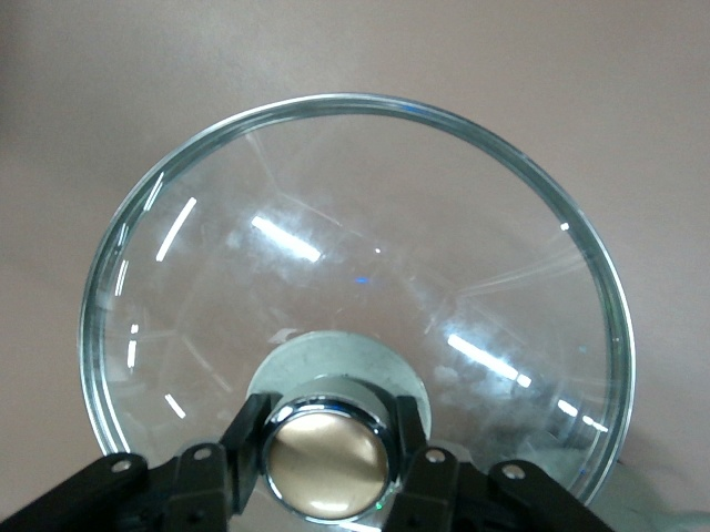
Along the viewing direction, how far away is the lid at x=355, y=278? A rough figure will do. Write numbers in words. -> Thirty centimetres
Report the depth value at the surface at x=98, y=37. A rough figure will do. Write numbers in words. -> Forty centimetres
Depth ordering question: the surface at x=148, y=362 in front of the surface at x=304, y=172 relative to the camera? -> Yes
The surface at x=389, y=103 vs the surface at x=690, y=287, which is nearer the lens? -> The surface at x=389, y=103
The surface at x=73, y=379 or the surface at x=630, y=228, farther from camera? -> The surface at x=73, y=379
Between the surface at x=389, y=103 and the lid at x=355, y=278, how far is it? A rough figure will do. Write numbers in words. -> Fifteen centimetres
